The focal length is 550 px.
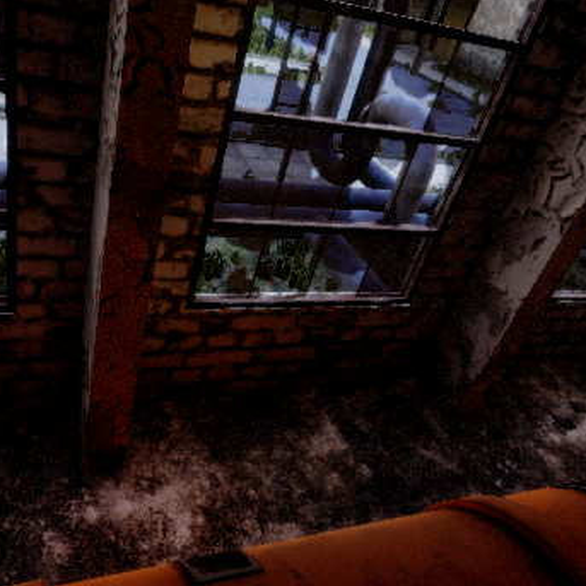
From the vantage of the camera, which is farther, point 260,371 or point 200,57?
point 260,371

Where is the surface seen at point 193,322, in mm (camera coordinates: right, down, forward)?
(-1076, 297, 5744)

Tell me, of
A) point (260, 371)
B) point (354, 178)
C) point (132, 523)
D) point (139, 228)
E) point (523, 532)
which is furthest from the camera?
point (354, 178)

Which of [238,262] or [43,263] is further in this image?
[238,262]

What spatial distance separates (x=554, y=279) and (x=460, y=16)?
127ft

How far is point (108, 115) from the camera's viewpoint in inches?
147

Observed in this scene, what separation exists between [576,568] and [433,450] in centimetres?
368

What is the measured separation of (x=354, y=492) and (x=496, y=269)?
3.05m

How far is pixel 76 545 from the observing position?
4.76 m

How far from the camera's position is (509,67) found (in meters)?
5.44

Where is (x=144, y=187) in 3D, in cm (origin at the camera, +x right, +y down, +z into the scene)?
(-106, -75, 375)

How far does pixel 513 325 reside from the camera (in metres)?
6.56

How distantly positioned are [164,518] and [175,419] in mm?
1197

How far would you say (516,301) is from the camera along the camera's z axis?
6423 mm

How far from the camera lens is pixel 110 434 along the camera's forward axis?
5.13 meters

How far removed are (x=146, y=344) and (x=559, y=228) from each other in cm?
448

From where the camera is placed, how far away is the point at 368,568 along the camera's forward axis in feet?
10.1

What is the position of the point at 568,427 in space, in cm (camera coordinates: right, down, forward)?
(370, 182, 792)

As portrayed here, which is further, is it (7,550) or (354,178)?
(354,178)

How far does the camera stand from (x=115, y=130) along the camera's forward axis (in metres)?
3.46

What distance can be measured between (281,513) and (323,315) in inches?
86.0

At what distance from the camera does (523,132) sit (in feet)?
19.4

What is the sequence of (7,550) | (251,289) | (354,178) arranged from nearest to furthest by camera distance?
(7,550) < (251,289) < (354,178)
